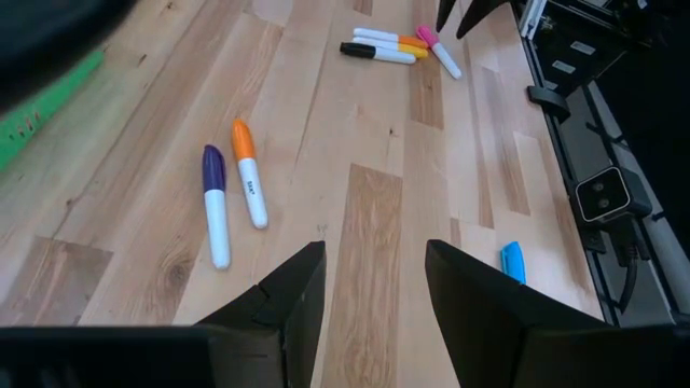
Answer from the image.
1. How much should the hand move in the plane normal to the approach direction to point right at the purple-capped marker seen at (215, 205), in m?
left: 0.095 m / down: 0.025 m
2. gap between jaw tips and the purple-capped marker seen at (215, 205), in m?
0.147 m
